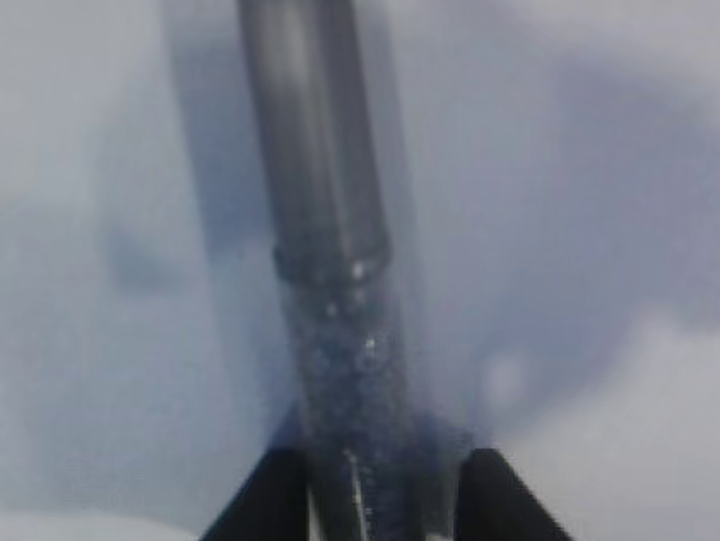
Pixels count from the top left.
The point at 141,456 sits 4.5 inches from the camera.
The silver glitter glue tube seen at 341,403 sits 4.0 inches from the camera.
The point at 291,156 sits 3.5 inches from the camera.
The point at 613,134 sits 4.0 inches from the camera.
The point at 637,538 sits 5.0 inches from the camera.
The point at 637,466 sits 4.8 inches from the camera.
